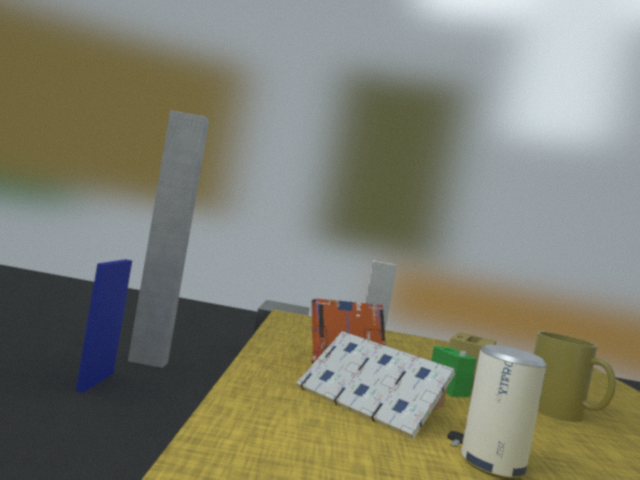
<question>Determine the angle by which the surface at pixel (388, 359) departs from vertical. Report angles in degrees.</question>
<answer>52</answer>
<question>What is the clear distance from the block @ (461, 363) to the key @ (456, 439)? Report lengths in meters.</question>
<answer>0.154</answer>
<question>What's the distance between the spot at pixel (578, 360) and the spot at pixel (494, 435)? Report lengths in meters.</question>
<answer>0.309</answer>
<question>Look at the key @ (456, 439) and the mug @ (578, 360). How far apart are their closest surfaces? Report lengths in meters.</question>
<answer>0.218</answer>
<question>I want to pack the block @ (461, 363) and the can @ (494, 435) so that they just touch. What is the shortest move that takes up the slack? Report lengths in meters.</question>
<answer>0.191</answer>
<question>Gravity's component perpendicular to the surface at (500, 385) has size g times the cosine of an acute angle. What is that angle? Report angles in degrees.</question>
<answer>90</answer>
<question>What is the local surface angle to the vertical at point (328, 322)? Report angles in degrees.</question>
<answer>23</answer>
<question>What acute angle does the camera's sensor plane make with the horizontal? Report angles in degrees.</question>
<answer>88</answer>
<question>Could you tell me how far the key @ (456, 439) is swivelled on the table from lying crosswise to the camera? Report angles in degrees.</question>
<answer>60</answer>
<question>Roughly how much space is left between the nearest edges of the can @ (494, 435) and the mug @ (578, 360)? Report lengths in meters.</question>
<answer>0.230</answer>
